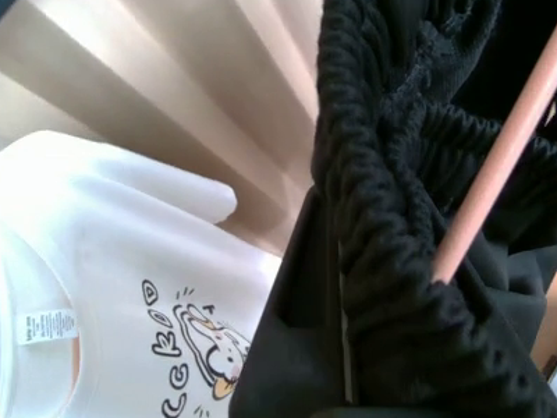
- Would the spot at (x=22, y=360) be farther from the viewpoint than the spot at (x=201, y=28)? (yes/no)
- No
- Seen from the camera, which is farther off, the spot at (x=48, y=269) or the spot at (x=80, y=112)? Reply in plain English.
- In this photo, of the spot at (x=48, y=269) and the spot at (x=80, y=112), the more distant one is the spot at (x=80, y=112).
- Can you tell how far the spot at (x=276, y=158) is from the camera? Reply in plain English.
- The camera sees the spot at (x=276, y=158) at a depth of 38.1 inches.
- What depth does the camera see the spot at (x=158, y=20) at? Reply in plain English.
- The distance from the camera to the spot at (x=158, y=20) is 25.2 inches.
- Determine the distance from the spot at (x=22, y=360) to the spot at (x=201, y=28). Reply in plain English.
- The distance from the spot at (x=22, y=360) to the spot at (x=201, y=28) is 20.1 inches.
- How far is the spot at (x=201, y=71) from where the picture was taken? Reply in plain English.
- The camera sees the spot at (x=201, y=71) at a depth of 28.7 inches.
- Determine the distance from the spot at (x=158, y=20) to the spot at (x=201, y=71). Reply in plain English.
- Between the spot at (x=158, y=20) and the spot at (x=201, y=71), the distance is 4.2 inches.
